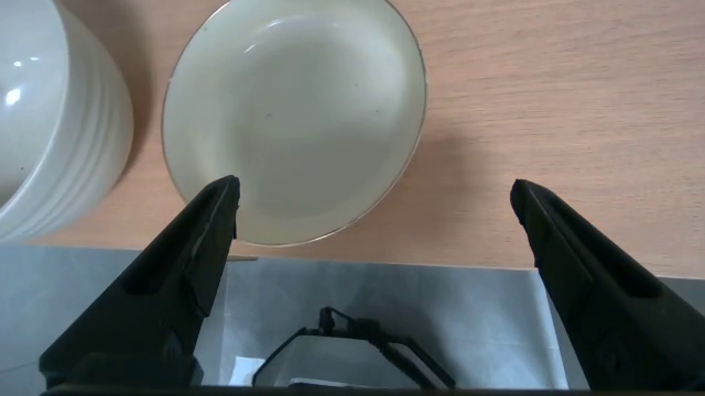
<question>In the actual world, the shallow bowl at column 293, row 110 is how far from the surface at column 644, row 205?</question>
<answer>The distance is about 19.1 centimeters.</answer>
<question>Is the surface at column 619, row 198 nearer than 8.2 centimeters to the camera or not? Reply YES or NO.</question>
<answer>NO</answer>
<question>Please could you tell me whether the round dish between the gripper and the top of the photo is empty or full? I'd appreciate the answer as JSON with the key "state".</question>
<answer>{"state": "empty"}</answer>
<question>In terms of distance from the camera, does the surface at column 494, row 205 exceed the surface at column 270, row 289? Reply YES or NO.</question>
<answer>NO</answer>
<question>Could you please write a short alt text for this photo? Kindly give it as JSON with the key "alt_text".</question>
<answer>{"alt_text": "View from a gripper with two black fingers over a wooden surface holding a pale dish with a thin dark rim, with white ribbed crockery at the left edge."}</answer>
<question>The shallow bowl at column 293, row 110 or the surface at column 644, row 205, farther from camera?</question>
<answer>The farther one is the shallow bowl at column 293, row 110.</answer>
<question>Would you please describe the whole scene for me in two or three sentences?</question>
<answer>A pale, round dish with a thin dark rim rests on a light wood-grain surface, with white ribbed crockery partly visible at the left. Two black gripper fingers reach in from the lower corners. Below the edge of the wood there is a grey area, with a black-framed object at the bottom of the view.</answer>
